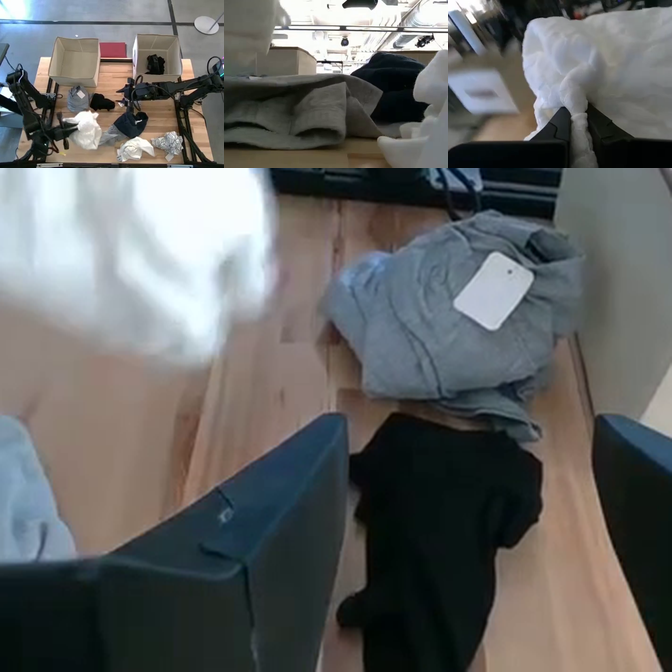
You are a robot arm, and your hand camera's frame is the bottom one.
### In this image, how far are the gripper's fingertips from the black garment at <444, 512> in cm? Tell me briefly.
approx 23 centimeters

